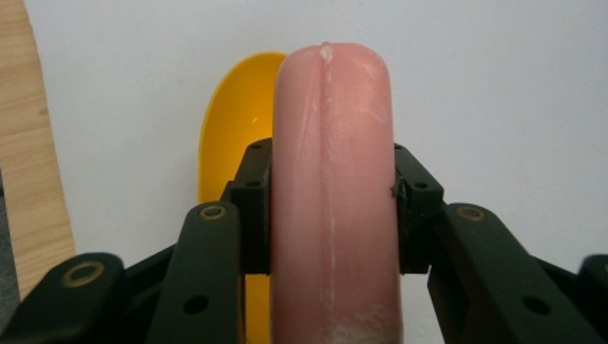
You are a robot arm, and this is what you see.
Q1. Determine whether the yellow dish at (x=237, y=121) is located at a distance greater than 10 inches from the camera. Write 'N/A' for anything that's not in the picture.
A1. No.

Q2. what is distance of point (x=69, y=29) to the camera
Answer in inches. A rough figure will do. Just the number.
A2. 7

